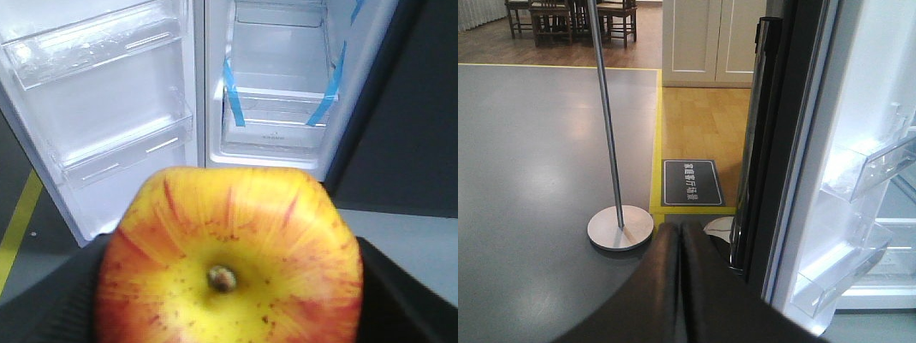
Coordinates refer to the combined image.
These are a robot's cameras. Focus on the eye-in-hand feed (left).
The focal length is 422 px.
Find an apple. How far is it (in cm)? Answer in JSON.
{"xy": [229, 268], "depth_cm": 8.6}
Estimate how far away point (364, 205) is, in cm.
126.8
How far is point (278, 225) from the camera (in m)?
0.095
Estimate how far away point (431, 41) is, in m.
0.774
